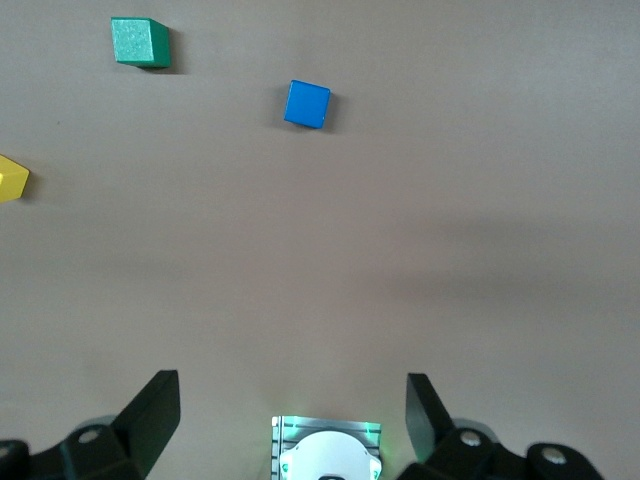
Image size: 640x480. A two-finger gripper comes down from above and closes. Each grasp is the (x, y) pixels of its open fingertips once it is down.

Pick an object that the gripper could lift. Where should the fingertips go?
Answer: [[282, 98], [334, 112]]

